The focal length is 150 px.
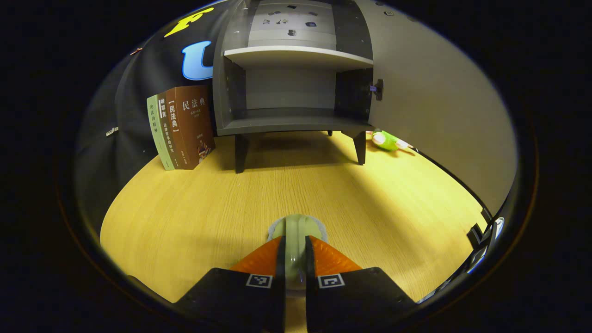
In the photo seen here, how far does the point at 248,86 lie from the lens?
43.7 centimetres

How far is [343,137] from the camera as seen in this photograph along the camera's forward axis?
0.578 metres

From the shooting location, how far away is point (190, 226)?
19.7cm

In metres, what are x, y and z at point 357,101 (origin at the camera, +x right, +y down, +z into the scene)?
(0.179, -0.216, 0.358)

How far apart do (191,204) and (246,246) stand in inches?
6.43

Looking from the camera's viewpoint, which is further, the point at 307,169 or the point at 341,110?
the point at 341,110

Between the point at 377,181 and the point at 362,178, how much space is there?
40mm

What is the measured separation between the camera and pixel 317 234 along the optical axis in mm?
153

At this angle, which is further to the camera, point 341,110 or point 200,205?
point 341,110

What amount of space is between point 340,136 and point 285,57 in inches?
16.32

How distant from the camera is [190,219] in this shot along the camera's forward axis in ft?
0.695

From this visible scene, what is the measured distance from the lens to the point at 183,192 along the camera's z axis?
0.273m

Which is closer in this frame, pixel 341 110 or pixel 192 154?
pixel 192 154

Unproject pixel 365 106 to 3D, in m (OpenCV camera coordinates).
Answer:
(0.184, -0.183, 0.324)

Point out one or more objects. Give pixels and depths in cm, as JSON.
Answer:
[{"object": "wooden table", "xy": [208, 208], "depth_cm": 24.3}, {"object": "grey cabinet", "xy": [291, 124], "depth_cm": 28.0}]

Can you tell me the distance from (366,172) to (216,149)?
19.38 inches

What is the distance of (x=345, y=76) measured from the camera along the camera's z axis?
391 mm

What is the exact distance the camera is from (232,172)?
13.81 inches
